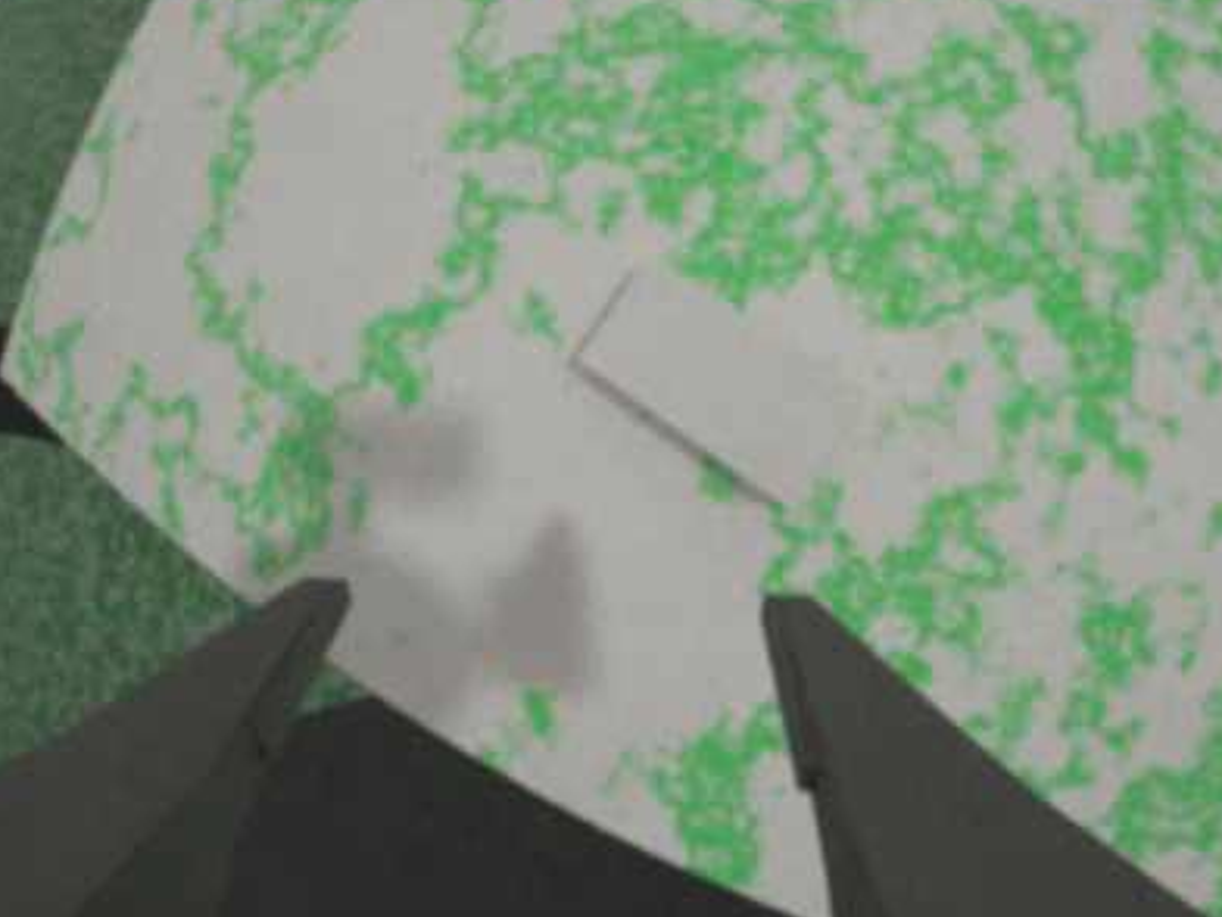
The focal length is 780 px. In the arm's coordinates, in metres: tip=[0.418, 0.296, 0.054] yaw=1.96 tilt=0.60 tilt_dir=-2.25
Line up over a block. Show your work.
Block: at (724, 382)
Going straight down, the gripper lands at: (738, 550)
Gap right in the image ≈ 0.000 m
Gap up in the image ≈ 0.048 m
Image right, in the arm's axes = (cos(yaw), sin(yaw)) = (cos(1.96), sin(1.96)) = (-0.379, 0.925)
Image up, in the arm's axes = (-sin(yaw), cos(yaw)) = (-0.925, -0.379)
Move = gap right × image right + gap up × image up = 0.000 × (-0.379, 0.925) + 0.048 × (-0.925, -0.379) = (-0.044, -0.018) m
Goal = tip + move = (0.418, 0.296) + (-0.044, -0.018) = (0.374, 0.278) m
Length of the move = √((-0.044)² + (-0.018)²) = 0.048 m
Lined up to begin with (within 0.02 m)? 0.048 ≥ 0.02, so no
